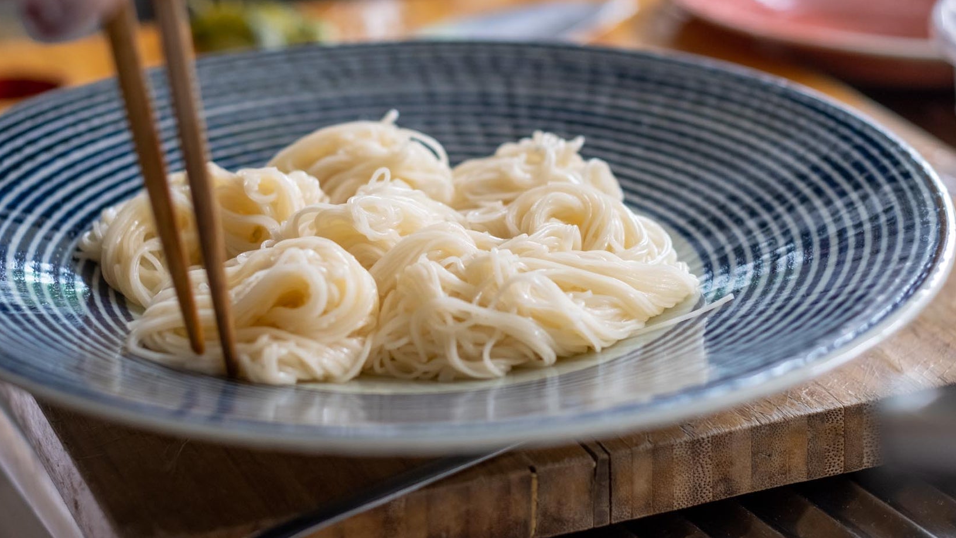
How far is it from the wooden chopstick at pixel [195, 143] over to pixel [4, 246]? Roughly is fine.

Approx. 111 millimetres

hey which is further back, the wooden chopstick at pixel [195, 143] or the noodle bundle at pixel [403, 258]

The noodle bundle

What depth does the camera see pixel [273, 104] at? Roughly is fine.

Approx. 642 millimetres

